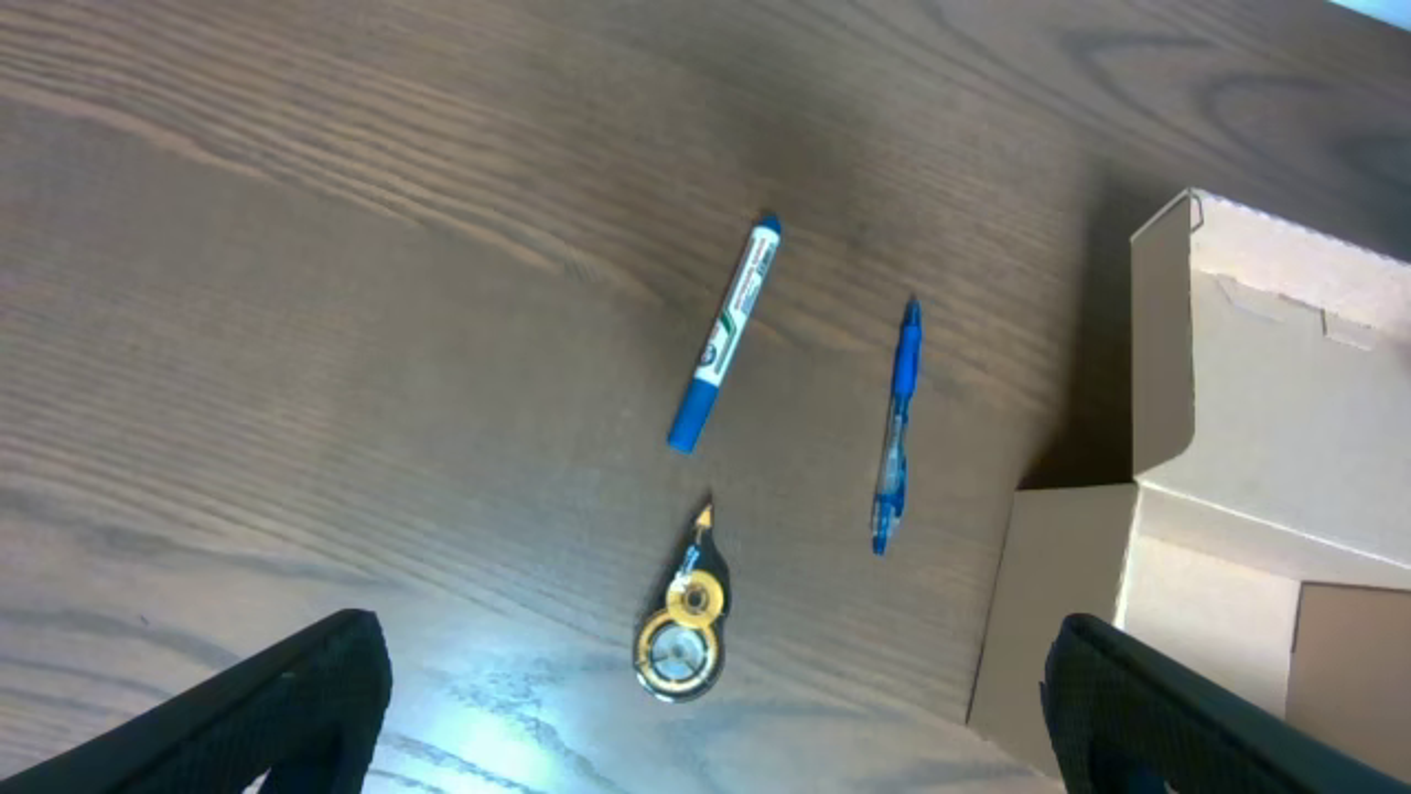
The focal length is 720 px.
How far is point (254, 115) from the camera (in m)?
0.39
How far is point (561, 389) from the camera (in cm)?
38.4
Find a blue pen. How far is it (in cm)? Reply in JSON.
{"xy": [889, 503], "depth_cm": 39.4}
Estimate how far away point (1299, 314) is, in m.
0.35
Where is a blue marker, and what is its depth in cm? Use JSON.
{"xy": [766, 234], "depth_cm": 39.8}
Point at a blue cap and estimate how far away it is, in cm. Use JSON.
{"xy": [693, 411], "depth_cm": 38.1}
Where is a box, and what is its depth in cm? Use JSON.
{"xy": [1262, 506], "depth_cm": 31.5}
